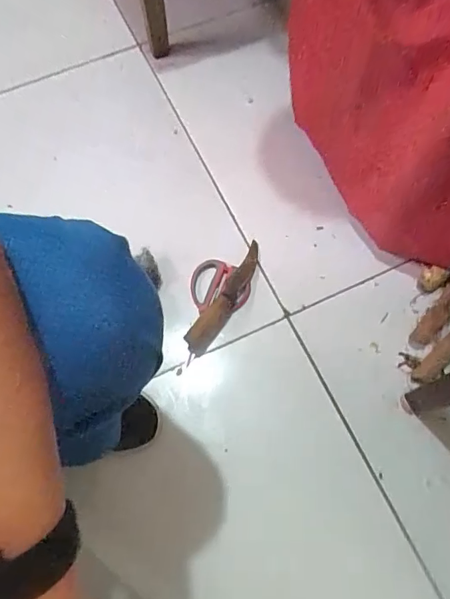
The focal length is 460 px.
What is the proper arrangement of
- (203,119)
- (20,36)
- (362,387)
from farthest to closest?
(20,36) → (203,119) → (362,387)

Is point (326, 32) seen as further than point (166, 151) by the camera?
No

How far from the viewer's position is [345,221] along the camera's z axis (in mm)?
709

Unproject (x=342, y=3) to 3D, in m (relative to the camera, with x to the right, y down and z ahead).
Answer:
(0.141, -0.357, 0.557)

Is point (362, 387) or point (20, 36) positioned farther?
point (20, 36)

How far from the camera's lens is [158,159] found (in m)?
0.81

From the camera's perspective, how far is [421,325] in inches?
25.94

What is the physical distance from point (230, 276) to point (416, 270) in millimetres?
274

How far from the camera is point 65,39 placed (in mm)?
946

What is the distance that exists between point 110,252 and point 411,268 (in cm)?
53.6

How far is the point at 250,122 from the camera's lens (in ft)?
2.75

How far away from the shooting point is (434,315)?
66.0 centimetres

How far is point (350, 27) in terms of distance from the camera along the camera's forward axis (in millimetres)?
573

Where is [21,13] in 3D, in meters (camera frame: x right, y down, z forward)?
(-0.434, -0.608, 0.984)

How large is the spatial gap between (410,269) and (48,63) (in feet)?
2.91

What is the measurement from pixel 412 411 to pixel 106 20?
844 millimetres

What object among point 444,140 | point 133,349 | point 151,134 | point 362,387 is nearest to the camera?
point 133,349

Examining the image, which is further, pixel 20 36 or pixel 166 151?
pixel 20 36

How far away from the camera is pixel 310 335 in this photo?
26.88 inches

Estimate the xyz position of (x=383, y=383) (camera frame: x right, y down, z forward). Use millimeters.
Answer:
(222, 118, 647)

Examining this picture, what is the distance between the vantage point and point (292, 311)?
68.5cm

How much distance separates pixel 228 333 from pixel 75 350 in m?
0.41

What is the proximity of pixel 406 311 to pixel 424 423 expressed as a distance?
157 millimetres
